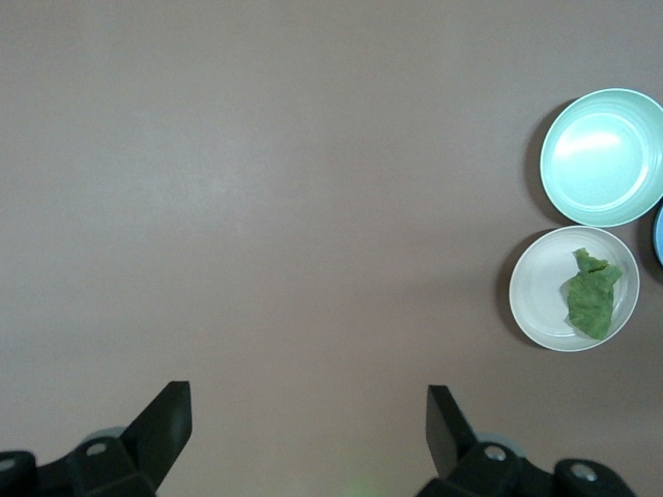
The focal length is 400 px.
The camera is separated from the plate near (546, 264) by 63 centimeters.
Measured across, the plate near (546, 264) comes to 19 centimeters.
